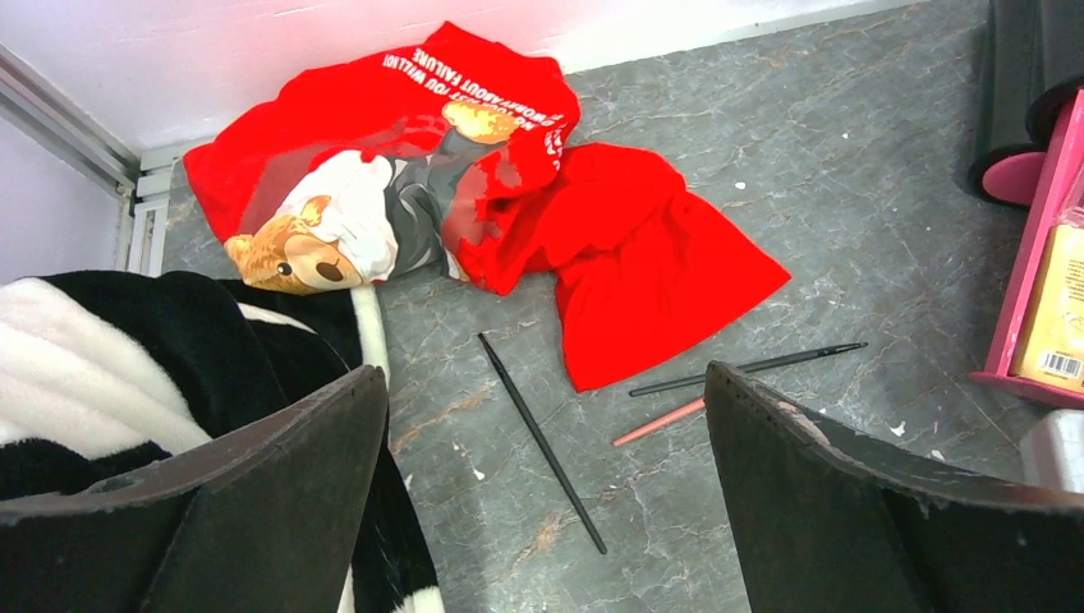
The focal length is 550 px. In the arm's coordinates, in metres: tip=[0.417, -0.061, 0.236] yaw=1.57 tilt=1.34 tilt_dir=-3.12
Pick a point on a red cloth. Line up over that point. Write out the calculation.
Red cloth: pixel (641, 256)
Spot straight below the gripper: (582, 492)
Error right in the image ~ 0.048 m
Error up in the image ~ 0.162 m
Image right, in the arm's axes = (cos(yaw), sin(yaw)) = (cos(1.57), sin(1.57)) = (0.001, 1.000)
Image up, in the arm's axes = (-sin(yaw), cos(yaw)) = (-1.000, 0.001)
Move = error right * image right + error up * image up = 0.048 * (0.001, 1.000) + 0.162 * (-1.000, 0.001) = (-0.162, 0.048) m
Goal = tip + move = (0.417, -0.061) + (-0.162, 0.048) = (0.255, -0.013) m
Distance to move = sqrt((-0.162)**2 + 0.048**2) = 0.169 m
Lined up to begin with (within 0.02 m)? 0.169 >= 0.02, so no
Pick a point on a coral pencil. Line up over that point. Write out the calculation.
Coral pencil: pixel (660, 422)
Spot straight below the gripper: (582, 492)
Error right in the image ~ 0.052 m
Error up in the image ~ 0.042 m
Image right, in the arm's axes = (cos(yaw), sin(yaw)) = (cos(1.57), sin(1.57)) = (0.001, 1.000)
Image up, in the arm's axes = (-sin(yaw), cos(yaw)) = (-1.000, 0.001)
Move = error right * image right + error up * image up = 0.052 * (0.001, 1.000) + 0.042 * (-1.000, 0.001) = (-0.042, 0.052) m
Goal = tip + move = (0.417, -0.061) + (-0.042, 0.052) = (0.375, -0.009) m
Distance to move = sqrt((-0.042)**2 + 0.052**2) = 0.067 m
Lined up to begin with (within 0.02 m)? 0.067 >= 0.02, so no
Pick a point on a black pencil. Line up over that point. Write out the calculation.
Black pencil: pixel (543, 446)
Spot straight below the gripper: (582, 492)
Error right in the image ~ -0.024 m
Error up in the image ~ 0.028 m
Image right, in the arm's axes = (cos(yaw), sin(yaw)) = (cos(1.57), sin(1.57)) = (0.001, 1.000)
Image up, in the arm's axes = (-sin(yaw), cos(yaw)) = (-1.000, 0.001)
Move = error right * image right + error up * image up = -0.024 * (0.001, 1.000) + 0.028 * (-1.000, 0.001) = (-0.028, -0.024) m
Goal = tip + move = (0.417, -0.061) + (-0.028, -0.024) = (0.389, -0.085) m
Distance to move = sqrt((-0.028)**2 + (-0.024)**2) = 0.037 m
Lined up to begin with (within 0.02 m)? 0.037 >= 0.02, so no
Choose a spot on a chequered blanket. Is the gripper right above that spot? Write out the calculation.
Chequered blanket: pixel (128, 370)
Spot straight below the gripper: (582, 492)
Error right in the image ~ -0.154 m
Error up in the image ~ 0.018 m
Image right, in the arm's axes = (cos(yaw), sin(yaw)) = (cos(1.57), sin(1.57)) = (0.001, 1.000)
Image up, in the arm's axes = (-sin(yaw), cos(yaw)) = (-1.000, 0.001)
Move = error right * image right + error up * image up = -0.154 * (0.001, 1.000) + 0.018 * (-1.000, 0.001) = (-0.018, -0.154) m
Goal = tip + move = (0.417, -0.061) + (-0.018, -0.154) = (0.399, -0.215) m
Distance to move = sqrt((-0.018)**2 + (-0.154)**2) = 0.155 m
Lined up (within 0.02 m)? 0.155 >= 0.02, so no
